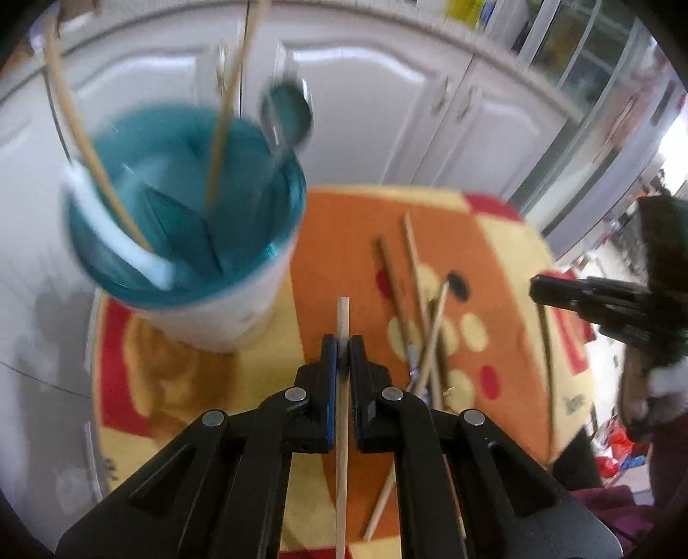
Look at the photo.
Q: distance between the point at (422,239) and the point at (338,134) in m? No need to be exact.
roughly 0.37m
What's the distance from my viewpoint to the point at (219,219) in m? No need to be exact.
roughly 0.15m
Guess how far the point at (213,112) is from the lens. Give it in m. No need to be exact.
roughly 0.12m
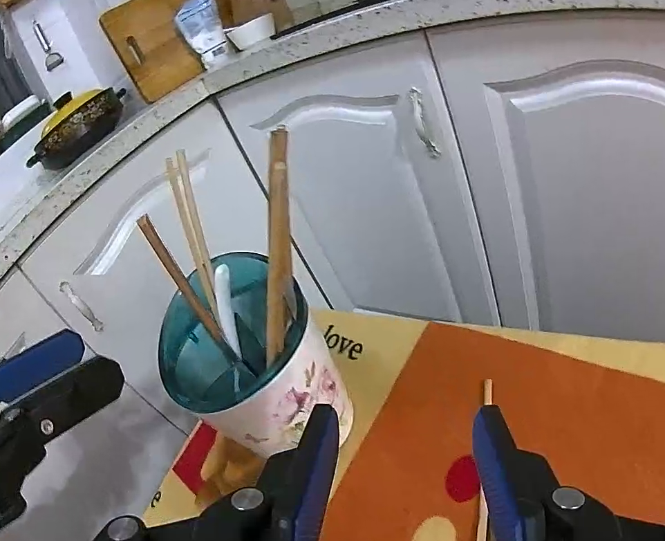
Q: distance between the point at (164,301) and the point at (318,434) in m? No need to be exact.
roughly 0.70m
What's the distance from my viewpoint to the point at (456,100) in m? No need to be exact.
roughly 0.51m
Guess how far the point at (371,151) is from the lens. Give it in m. No need to be exact.
roughly 0.66m
